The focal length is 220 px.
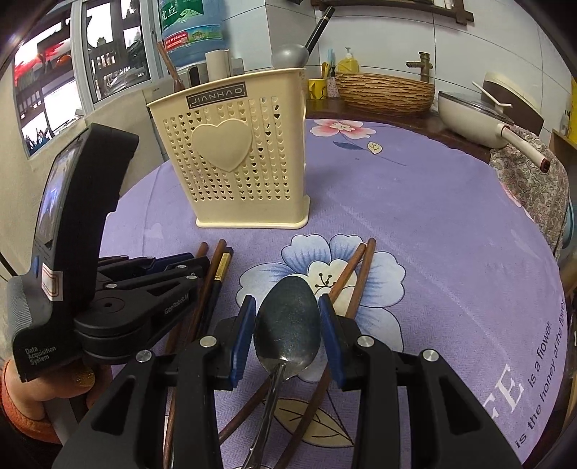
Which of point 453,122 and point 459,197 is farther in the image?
point 453,122

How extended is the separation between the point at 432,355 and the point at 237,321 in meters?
0.08

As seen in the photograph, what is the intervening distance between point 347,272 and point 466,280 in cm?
11.7

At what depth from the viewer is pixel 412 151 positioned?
1.159 feet

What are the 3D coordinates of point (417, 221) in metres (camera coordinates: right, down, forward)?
(0.143, -0.024, 0.216)

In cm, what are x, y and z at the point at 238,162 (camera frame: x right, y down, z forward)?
(-4.3, -7.1, 18.3)

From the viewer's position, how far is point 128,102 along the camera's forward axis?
63.2 centimetres

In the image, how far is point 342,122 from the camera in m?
0.50

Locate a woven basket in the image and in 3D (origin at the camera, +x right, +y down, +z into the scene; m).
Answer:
(382, 92), at (0.292, -0.465, 0.521)

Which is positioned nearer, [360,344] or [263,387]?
[360,344]

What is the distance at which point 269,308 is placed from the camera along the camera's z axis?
0.11 m

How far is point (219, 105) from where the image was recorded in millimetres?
144

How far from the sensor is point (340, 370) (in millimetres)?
67

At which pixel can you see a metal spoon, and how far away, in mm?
[289,321], 107 mm

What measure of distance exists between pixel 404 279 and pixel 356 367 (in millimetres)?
126

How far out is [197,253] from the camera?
8.32 inches

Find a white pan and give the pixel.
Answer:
[480,115]

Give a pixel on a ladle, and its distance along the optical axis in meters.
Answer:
(292, 54), 0.147 meters

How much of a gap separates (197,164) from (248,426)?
0.720 ft

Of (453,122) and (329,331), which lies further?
(453,122)

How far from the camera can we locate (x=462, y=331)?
0.12m
